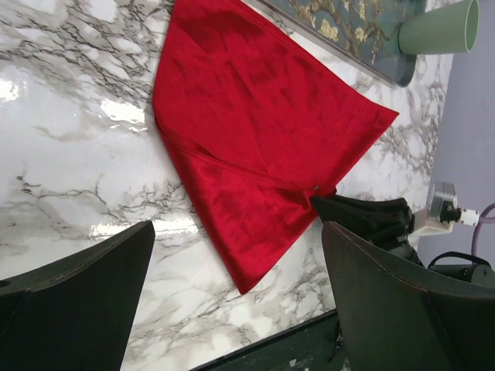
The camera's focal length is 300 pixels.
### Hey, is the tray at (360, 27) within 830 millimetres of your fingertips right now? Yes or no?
yes

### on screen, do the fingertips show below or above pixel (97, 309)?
above

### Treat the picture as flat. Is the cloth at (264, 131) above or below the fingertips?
above

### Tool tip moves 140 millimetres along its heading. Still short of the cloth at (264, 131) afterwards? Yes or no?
yes

